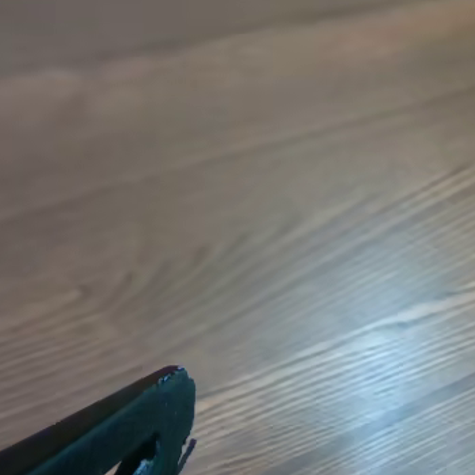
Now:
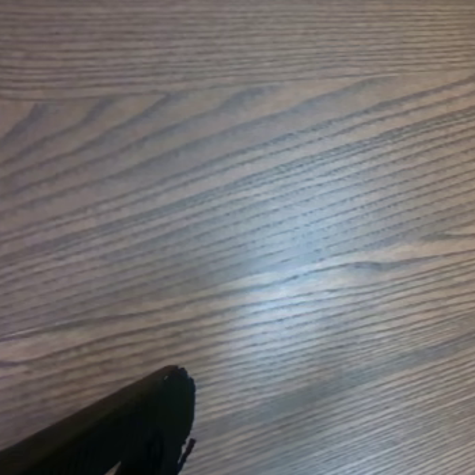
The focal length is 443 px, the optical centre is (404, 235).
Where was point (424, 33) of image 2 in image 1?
[408, 152]
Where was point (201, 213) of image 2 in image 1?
[270, 309]
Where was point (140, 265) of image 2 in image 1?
[235, 351]
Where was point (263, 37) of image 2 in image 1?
[297, 185]
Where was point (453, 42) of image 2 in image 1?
[432, 153]
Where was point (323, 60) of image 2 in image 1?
[339, 189]
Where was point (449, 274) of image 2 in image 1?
[462, 322]
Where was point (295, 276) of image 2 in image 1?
[341, 342]
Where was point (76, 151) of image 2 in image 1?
[189, 283]
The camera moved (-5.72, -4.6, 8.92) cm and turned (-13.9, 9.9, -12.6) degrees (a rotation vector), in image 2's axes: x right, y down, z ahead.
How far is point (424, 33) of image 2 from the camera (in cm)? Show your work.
Same point in image 1: (408, 152)
Lens distortion: small
Corrected for the turn = (408, 152) rotated by (13.9, -9.9, 12.6) degrees = (361, 27)
Disparity in x = 361 - 424 = -63 px
Pixels from centre = 361 - 404 = -43 px
Depth = (focal length * move right - pixels from centre * move ahead) / disparity = (443 * (-5.72) - (-43) * 8.92) / (-63) = (-2533.96 - (-383.56)) / (-63) = -2150.4 / (-63) = 34.1 cm
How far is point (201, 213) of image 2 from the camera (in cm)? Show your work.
Same point in image 1: (270, 309)
Lens distortion: small
Corrected for the turn = (270, 309) rotated by (13.9, -9.9, 12.6) degrees = (180, 161)
Disparity in y = 161 - 213 = -52 px
Pixels from centre = 161 - 235 = -74 px
Depth = (focal length * move down - pixels from centre * move ahead) / disparity = (443 * (-4.6) - (-74) * 8.92) / (-52) = (-2037.8 - (-660.08)) / (-52) = -1377.72 / (-52) = 26.5 cm
